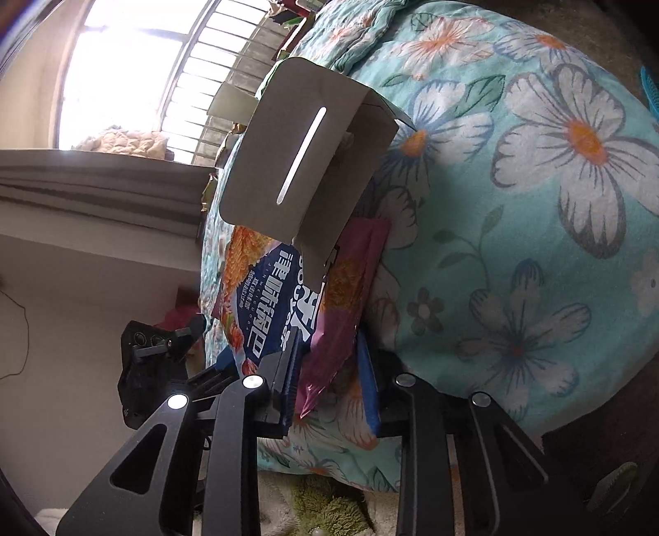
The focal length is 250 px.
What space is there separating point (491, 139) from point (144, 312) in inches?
69.75

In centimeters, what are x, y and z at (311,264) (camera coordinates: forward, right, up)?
(10.9, -0.6, 0.4)

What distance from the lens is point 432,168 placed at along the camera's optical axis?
91 millimetres

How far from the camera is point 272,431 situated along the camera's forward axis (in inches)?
2.54

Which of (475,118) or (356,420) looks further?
(356,420)

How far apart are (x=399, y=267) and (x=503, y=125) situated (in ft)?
0.23

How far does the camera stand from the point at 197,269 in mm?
1332

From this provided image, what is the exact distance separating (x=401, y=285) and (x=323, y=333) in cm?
3.9

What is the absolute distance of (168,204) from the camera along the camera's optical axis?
1.30m

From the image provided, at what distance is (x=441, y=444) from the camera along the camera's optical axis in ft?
0.16

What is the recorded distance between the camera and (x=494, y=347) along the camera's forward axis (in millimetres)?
61

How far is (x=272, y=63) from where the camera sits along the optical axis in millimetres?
1585

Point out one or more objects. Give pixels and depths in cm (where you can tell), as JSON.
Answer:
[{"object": "snack bag", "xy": [288, 305]}, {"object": "bed", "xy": [534, 206], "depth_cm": 5.3}]

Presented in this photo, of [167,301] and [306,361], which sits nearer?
[306,361]

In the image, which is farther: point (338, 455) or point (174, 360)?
point (174, 360)

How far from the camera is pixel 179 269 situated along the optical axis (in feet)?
4.14

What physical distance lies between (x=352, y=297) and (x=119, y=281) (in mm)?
1563

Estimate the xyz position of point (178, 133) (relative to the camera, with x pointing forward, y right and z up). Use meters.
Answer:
(1.803, -1.377, 1.291)
